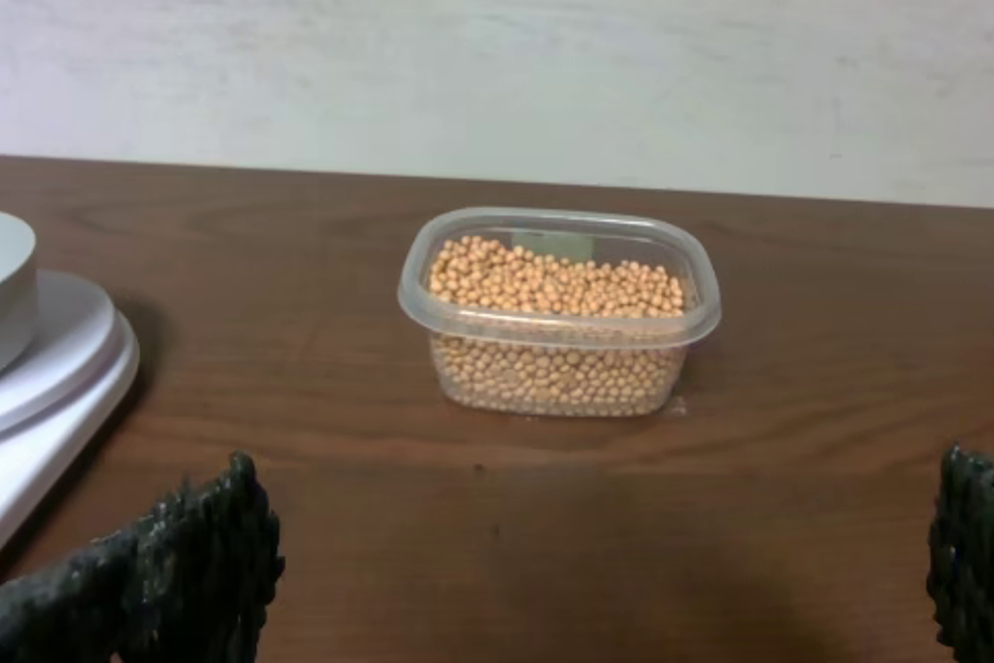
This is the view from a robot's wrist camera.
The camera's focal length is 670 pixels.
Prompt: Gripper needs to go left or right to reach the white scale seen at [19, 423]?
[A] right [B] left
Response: [B]

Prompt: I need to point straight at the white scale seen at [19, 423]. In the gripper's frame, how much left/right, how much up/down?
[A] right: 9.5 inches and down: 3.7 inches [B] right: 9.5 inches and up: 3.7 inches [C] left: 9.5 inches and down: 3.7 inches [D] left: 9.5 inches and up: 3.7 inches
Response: [C]

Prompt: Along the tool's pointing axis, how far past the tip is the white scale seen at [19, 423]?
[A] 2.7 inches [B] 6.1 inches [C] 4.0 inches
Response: [B]

